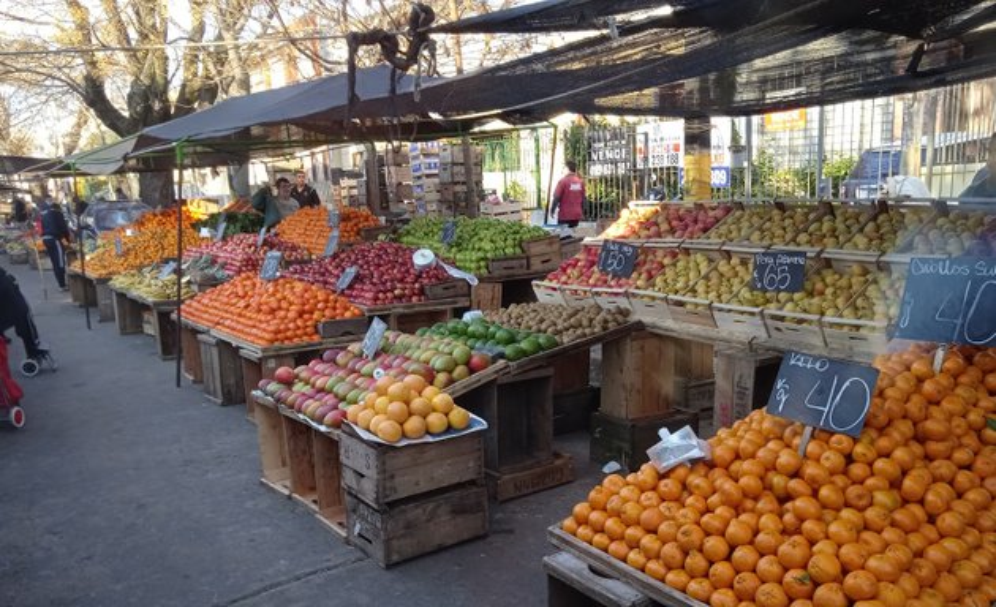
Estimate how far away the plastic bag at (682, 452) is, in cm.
312.1
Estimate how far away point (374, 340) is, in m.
5.11
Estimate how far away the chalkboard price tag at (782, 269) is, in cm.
477.7
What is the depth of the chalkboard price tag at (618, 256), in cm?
599.2
